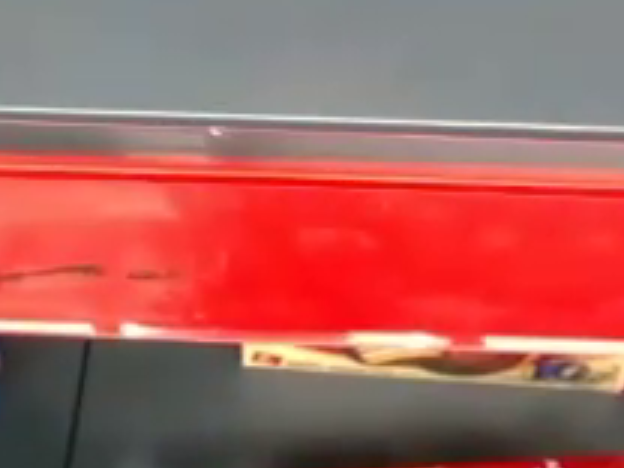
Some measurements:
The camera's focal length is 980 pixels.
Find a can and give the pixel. No can in view, so I can't say.
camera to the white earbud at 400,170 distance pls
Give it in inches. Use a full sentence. I don't see a white earbud.
